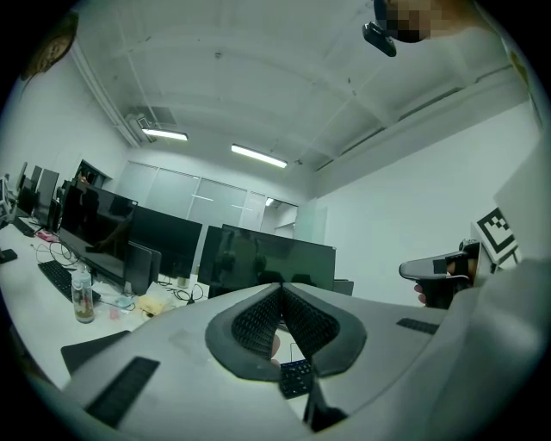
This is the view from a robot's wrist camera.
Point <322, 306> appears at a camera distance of 0.07 metres.
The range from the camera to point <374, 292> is 1.24 metres.
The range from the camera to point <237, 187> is 2.93 metres.
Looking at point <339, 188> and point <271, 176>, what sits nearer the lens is point <339, 188>.
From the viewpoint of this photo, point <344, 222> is 2.09 metres away.
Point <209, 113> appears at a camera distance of 2.01 metres.
